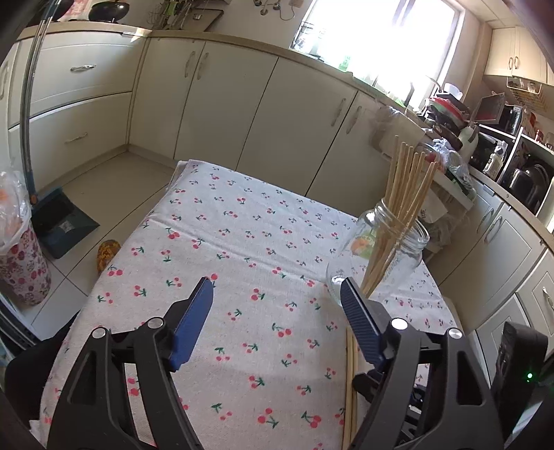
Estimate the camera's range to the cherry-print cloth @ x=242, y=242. 9.7 inches, roughly.
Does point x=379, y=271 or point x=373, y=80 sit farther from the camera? Point x=373, y=80 is the more distant one.
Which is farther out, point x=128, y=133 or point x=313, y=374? Point x=128, y=133, by depth.
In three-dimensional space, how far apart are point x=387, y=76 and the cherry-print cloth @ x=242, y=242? About 63.5 inches.
